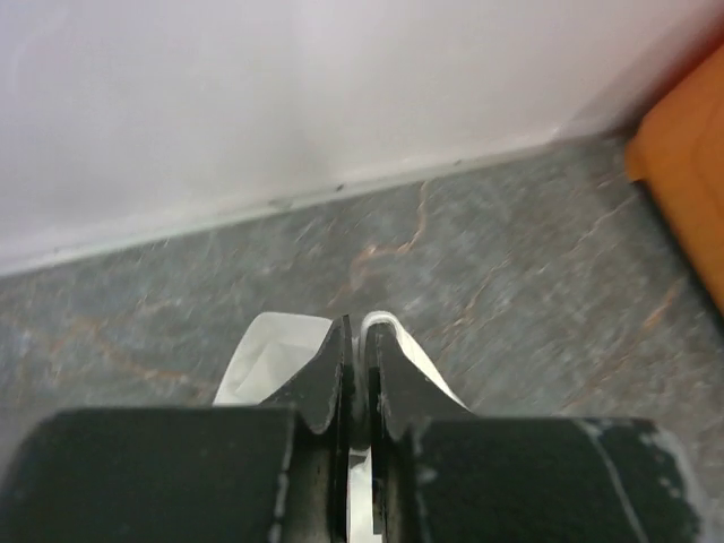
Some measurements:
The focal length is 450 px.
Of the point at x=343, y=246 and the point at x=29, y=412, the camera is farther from the point at x=343, y=246.
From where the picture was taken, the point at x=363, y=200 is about 32 centimeters away.
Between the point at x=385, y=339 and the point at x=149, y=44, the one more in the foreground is the point at x=385, y=339.
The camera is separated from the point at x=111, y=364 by 24 centimeters.
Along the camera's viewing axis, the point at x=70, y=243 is 25 centimeters out.
